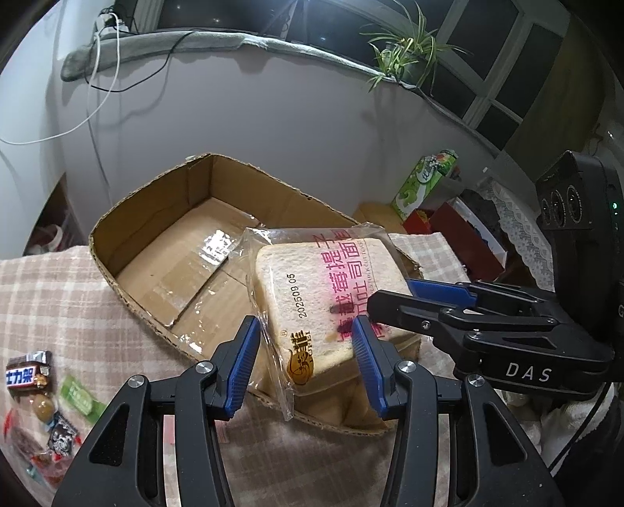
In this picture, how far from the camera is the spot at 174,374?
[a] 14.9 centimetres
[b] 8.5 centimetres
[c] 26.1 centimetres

[a]

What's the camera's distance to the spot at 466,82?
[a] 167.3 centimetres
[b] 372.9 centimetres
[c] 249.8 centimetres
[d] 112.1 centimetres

[d]

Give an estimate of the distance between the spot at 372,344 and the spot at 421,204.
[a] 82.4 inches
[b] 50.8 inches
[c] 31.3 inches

[c]

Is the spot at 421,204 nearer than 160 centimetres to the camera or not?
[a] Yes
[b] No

[a]

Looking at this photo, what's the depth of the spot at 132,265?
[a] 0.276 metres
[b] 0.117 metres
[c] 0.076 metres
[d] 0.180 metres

[d]

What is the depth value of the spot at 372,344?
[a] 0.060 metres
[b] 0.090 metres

[b]

